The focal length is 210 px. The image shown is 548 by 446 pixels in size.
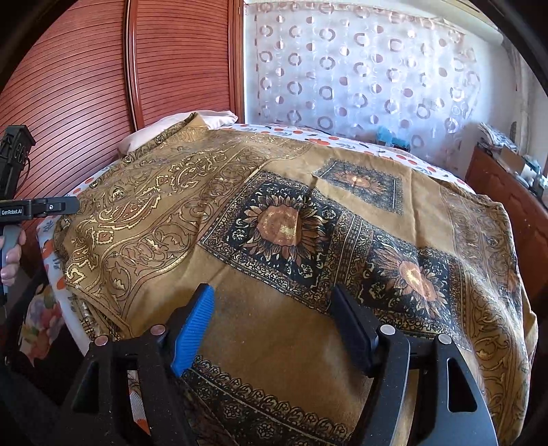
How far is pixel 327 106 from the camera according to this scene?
1712 millimetres

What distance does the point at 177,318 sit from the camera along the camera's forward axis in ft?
0.258

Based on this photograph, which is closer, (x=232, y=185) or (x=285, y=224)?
(x=285, y=224)

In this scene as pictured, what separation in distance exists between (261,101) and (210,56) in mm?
1243

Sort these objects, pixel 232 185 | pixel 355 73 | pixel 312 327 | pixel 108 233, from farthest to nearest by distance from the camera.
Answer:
pixel 355 73 > pixel 232 185 > pixel 108 233 > pixel 312 327

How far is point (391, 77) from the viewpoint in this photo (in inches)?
49.83

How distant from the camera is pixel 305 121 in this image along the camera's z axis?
6.232 feet

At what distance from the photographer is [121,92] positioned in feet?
1.689

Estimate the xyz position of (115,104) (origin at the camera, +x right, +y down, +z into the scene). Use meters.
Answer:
(-0.591, -0.487, 0.522)

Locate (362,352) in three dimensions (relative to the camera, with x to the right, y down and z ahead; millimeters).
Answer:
(33, 44, 65)

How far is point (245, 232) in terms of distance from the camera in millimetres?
149

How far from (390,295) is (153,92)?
0.990 meters

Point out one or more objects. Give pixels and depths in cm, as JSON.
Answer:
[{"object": "curtain", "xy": [360, 69], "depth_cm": 134.8}, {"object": "cloth", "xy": [274, 220], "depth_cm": 15.6}]

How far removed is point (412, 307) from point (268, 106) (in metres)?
2.312

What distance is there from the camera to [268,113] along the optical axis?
199.9cm

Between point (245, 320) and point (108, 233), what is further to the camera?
point (108, 233)

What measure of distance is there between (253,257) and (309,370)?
7.7cm

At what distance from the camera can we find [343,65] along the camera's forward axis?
139.0 cm
